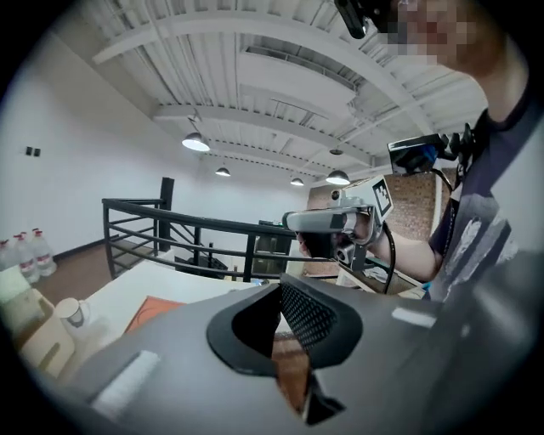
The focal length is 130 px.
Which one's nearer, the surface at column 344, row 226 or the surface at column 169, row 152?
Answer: The surface at column 344, row 226.
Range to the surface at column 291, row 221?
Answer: 0.6 ft.
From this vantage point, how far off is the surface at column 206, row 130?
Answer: 9.8 ft.
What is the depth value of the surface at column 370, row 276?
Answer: 3.6 ft.
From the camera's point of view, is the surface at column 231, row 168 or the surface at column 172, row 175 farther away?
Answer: The surface at column 231, row 168.
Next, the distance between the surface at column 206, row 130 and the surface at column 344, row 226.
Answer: 13.8 ft.
